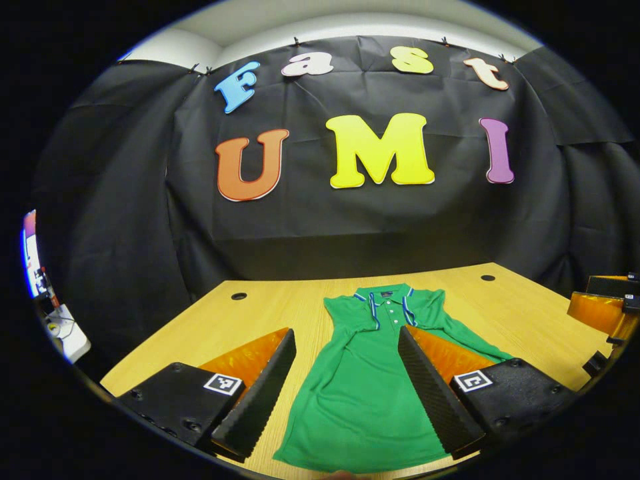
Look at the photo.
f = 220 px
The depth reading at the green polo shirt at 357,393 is 9.2in.
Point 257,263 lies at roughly 29.5in from the camera.
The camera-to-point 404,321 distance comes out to 15.7in.
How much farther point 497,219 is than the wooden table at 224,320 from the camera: 3.2in.
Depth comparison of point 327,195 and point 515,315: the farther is point 327,195.
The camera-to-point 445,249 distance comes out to 25.4in.
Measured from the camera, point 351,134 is 25.3in away.
